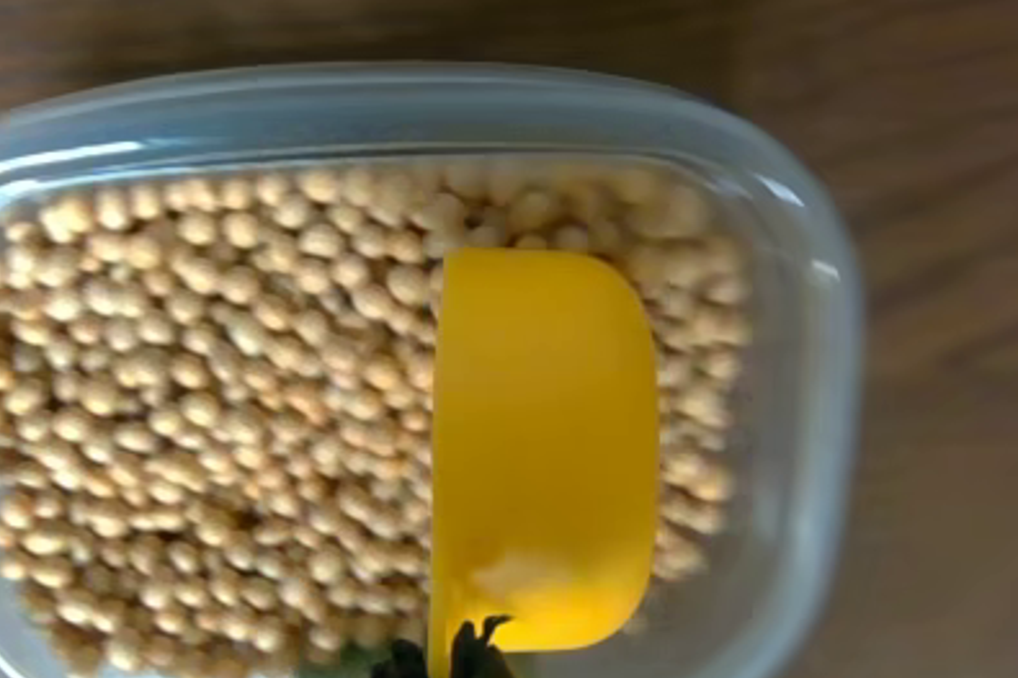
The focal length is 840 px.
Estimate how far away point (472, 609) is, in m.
0.11
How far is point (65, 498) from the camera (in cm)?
15.2
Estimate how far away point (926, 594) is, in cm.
24.1
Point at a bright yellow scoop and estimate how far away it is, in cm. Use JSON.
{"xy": [545, 375], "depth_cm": 11.3}
